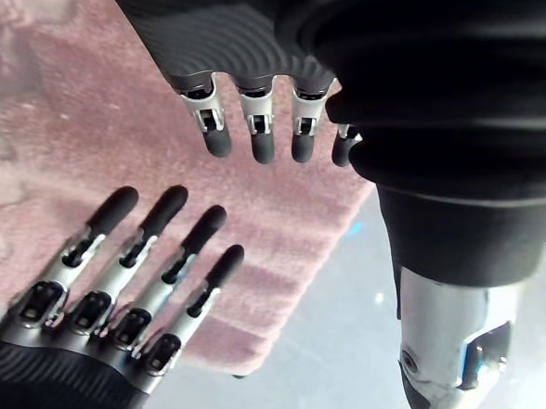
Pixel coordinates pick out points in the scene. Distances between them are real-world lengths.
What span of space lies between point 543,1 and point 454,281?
0.176ft

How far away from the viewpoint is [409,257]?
70 mm

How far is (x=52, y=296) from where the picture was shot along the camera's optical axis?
0.345 ft

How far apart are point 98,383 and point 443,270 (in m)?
0.117

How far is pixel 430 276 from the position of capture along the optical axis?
0.220 ft

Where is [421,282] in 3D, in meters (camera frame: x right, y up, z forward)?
(0.038, -0.020, 0.070)

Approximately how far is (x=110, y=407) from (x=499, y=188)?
13.0 centimetres

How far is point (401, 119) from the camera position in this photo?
4.9 centimetres

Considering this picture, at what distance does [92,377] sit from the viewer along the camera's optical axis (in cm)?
9.9

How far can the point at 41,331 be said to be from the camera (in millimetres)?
100

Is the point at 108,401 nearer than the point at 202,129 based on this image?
Yes

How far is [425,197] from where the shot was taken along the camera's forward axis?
55 millimetres

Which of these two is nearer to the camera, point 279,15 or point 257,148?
point 279,15

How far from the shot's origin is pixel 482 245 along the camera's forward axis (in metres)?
0.056

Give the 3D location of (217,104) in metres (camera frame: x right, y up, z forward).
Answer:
(-0.027, 0.050, 0.143)

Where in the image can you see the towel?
(62, 158)
